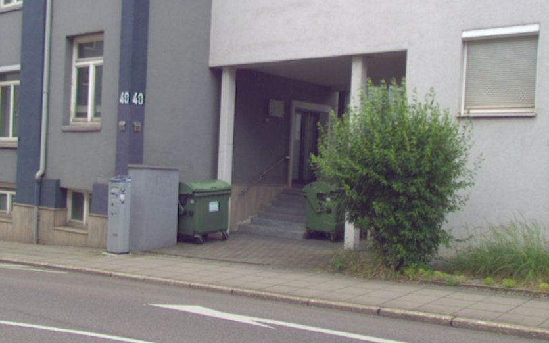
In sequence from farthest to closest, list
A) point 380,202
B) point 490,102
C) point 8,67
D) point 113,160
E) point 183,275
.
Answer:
1. point 8,67
2. point 113,160
3. point 490,102
4. point 183,275
5. point 380,202

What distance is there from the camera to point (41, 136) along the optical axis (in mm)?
16895

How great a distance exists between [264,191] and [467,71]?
7.50 metres

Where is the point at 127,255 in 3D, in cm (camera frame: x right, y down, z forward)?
(-324, 180, 1413)

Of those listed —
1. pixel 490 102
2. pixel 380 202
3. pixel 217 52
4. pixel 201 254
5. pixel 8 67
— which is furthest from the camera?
pixel 8 67

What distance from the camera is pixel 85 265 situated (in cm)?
1302

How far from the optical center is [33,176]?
17121mm

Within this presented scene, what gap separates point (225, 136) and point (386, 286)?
7.63 meters

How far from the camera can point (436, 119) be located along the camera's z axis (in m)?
10.7

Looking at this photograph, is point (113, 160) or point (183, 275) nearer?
point (183, 275)

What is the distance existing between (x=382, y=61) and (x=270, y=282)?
7.33 m

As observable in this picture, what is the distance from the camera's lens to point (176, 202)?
15181 millimetres

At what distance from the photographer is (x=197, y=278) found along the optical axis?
36.9ft

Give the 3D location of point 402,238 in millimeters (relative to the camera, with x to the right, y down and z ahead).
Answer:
(2048, 1050, 10827)

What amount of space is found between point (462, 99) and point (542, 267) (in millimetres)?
4064

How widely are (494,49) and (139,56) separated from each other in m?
7.57

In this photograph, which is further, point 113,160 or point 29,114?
point 29,114

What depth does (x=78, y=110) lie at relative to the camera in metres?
16.8

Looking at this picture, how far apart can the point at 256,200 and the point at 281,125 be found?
2.49 m

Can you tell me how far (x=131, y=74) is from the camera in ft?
48.5

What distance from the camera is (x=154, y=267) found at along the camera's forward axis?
492 inches

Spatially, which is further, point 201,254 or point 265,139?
point 265,139

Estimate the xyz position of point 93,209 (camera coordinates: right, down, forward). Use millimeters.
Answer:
(-4372, 884, 15490)
